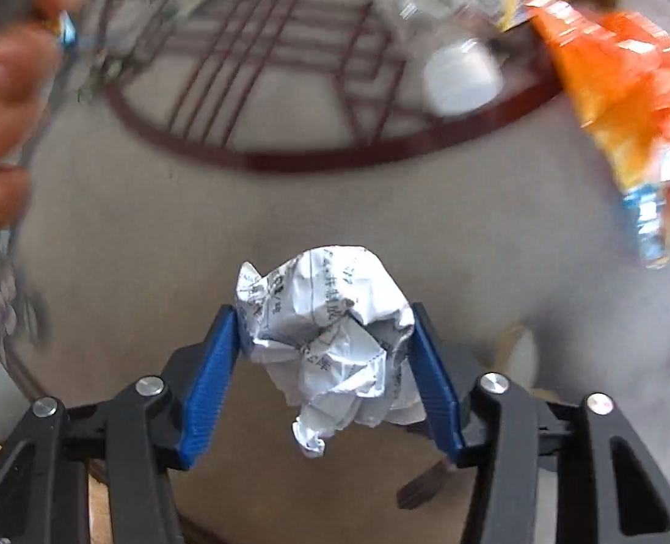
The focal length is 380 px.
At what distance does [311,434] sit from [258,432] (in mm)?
68

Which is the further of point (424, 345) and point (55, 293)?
point (55, 293)

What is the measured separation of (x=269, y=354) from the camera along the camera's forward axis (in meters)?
0.111

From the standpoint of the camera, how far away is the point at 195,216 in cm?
18.3

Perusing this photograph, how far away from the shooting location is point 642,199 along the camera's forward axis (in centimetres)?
10.8

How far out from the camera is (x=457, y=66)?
0.129 meters

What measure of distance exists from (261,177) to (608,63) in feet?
0.548

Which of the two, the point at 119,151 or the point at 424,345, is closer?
the point at 424,345

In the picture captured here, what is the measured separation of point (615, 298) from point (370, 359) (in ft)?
0.392

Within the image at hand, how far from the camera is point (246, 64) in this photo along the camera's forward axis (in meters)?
0.186

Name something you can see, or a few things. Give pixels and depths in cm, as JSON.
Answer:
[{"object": "white paper ball", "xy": [331, 341], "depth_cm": 10.6}]

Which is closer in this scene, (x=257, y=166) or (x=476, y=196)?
(x=476, y=196)

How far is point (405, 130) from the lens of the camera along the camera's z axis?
16.3cm

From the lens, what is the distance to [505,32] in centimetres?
15.4

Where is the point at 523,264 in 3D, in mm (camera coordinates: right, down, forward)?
(81, -1, 147)

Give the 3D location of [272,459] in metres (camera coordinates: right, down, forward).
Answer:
(-0.029, 0.091, 0.164)

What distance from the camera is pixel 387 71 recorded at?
0.167m

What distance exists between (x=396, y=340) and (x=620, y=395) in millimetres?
122
